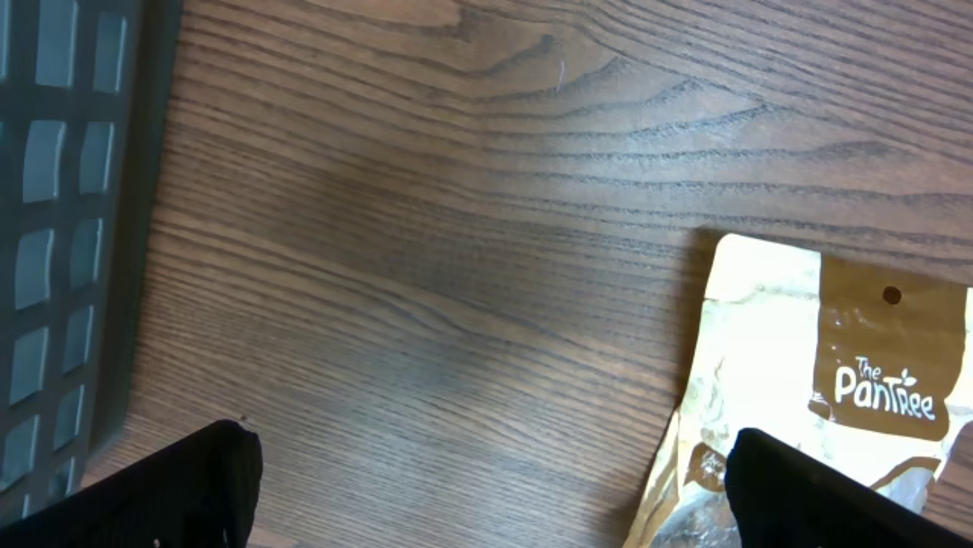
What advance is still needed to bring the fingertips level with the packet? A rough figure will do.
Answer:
The remaining forward travel before the fingers are even with the packet is 9 centimeters.
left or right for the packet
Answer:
In this image, the packet sits on the gripper's right.
